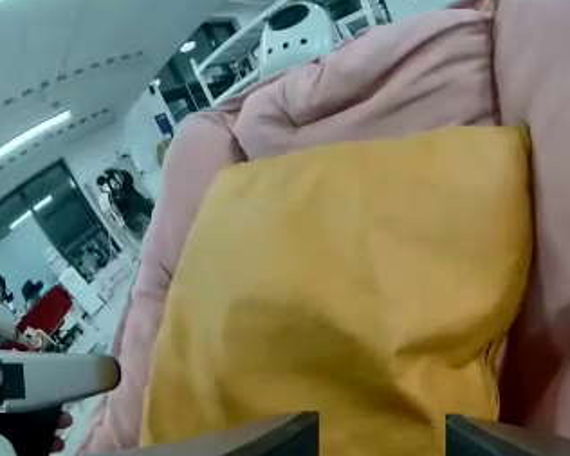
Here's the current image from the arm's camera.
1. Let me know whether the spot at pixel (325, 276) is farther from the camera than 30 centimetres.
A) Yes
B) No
B
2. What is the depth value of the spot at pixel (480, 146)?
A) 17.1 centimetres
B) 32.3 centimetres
A
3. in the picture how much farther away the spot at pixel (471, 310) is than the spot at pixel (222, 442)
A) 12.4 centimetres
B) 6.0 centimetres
B
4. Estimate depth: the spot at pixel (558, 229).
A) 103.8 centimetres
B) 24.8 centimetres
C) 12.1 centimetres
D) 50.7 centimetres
C
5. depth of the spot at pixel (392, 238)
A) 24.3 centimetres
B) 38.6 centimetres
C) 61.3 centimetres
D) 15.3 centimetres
D
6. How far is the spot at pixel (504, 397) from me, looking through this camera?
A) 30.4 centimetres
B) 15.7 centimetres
B
